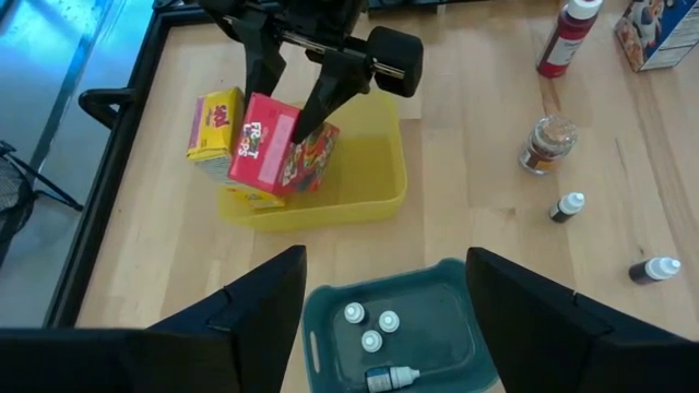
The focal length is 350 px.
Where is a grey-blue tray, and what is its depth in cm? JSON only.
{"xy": [327, 317], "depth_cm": 33.0}
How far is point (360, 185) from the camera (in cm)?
40.3
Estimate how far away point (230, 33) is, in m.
0.319
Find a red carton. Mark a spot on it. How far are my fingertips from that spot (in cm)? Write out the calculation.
Where the fingertips would meet: at (385, 261), depth ≈ 11.0 cm
Red carton: at (277, 147), depth ≈ 27.7 cm
Forward = object depth - fingertip depth = 27.7 - 11.0 = 16.7 cm
Right of the fingertips ≈ -6.9 cm
Down from the fingertips ≈ -6.0 cm
Distance = √(forward² + right² + down²) = √(16.7² + (-6.9)² + (-6.0)²) = 19.0 cm
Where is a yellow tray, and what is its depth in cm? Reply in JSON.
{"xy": [366, 191], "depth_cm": 39.9}
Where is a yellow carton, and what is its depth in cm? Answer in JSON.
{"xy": [216, 123], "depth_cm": 30.3}
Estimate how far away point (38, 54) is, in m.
1.917
